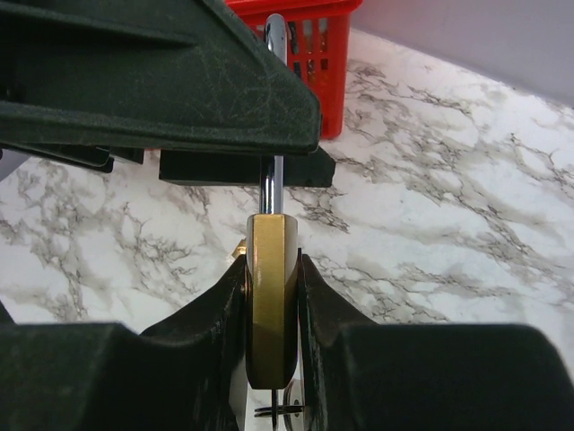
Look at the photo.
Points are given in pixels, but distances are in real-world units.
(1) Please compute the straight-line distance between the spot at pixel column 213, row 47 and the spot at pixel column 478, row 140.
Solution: roughly 492 mm
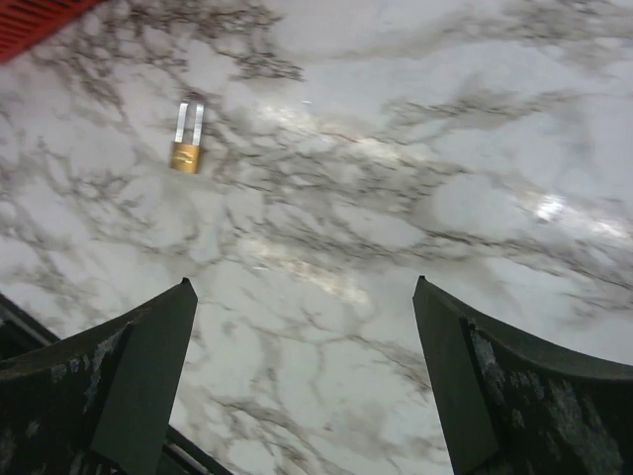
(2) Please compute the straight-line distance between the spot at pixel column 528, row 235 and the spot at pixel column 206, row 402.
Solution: roughly 336 mm
